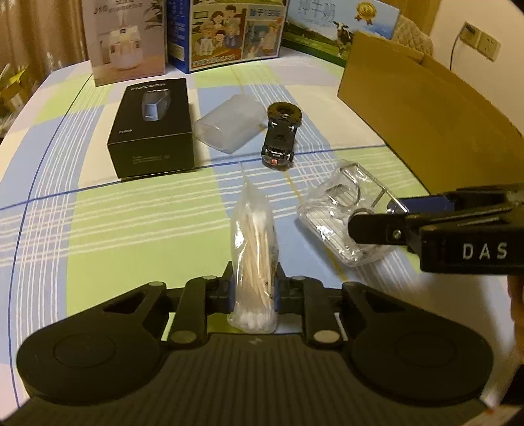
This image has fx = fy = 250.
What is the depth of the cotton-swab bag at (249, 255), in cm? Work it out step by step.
Real size ≈ 2.5 cm
Opposite edges: (231, 255), (277, 256)
Apparent size = √((277 − 231)² + (256 − 255)²) = 46 px
Distance from the camera = focal length × real size / apparent size = 250 × 2.5 / 46 = 13.6 cm
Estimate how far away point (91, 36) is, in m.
0.249
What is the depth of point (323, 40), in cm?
47.3
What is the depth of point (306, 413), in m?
0.035
